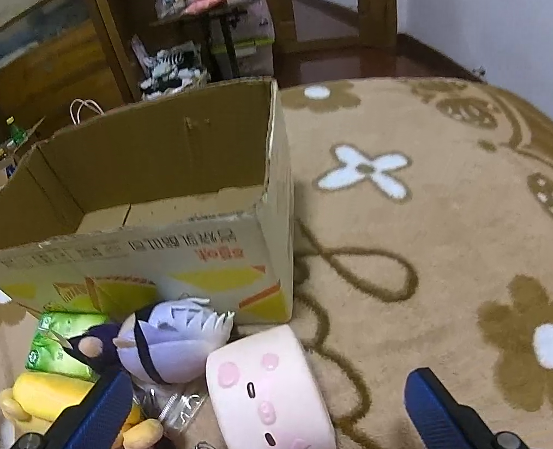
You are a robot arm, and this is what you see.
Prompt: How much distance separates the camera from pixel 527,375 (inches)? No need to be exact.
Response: 6

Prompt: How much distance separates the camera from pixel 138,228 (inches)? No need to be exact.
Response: 6

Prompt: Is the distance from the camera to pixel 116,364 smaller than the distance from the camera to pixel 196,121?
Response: yes

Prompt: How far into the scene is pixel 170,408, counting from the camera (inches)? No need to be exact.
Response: 8

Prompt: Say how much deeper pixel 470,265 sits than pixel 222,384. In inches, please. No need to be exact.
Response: 3

